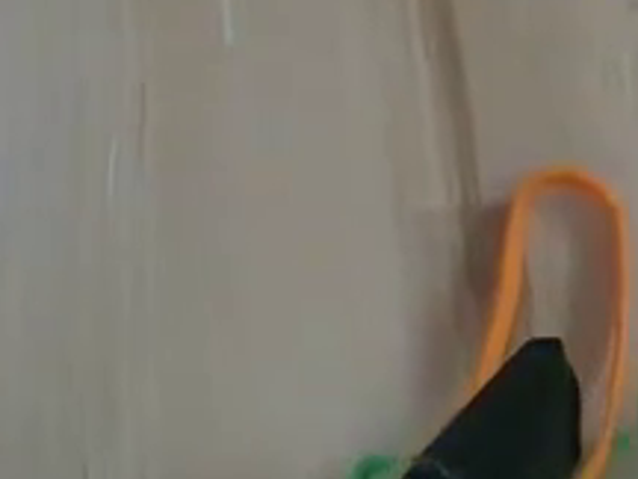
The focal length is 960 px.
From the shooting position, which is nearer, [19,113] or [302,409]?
[302,409]

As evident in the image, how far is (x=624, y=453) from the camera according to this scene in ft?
0.55

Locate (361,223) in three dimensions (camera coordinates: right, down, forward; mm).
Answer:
(9, -3, 183)

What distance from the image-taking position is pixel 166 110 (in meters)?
0.19

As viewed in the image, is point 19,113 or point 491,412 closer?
point 491,412

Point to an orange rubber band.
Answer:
(565, 276)

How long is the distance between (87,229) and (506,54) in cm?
8.5

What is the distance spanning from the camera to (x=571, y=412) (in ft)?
0.29

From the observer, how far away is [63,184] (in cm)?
19.3

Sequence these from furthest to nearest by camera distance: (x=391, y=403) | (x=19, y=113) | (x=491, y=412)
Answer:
(x=19, y=113) → (x=391, y=403) → (x=491, y=412)

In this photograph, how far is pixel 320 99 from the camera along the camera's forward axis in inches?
7.44

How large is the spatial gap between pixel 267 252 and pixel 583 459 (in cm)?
6.9

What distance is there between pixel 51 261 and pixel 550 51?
101 mm

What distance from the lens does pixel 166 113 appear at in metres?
0.19

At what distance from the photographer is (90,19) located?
0.20 metres

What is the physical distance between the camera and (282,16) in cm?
19.4

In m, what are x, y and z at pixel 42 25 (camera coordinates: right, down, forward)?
(-0.052, -0.041, 0.201)
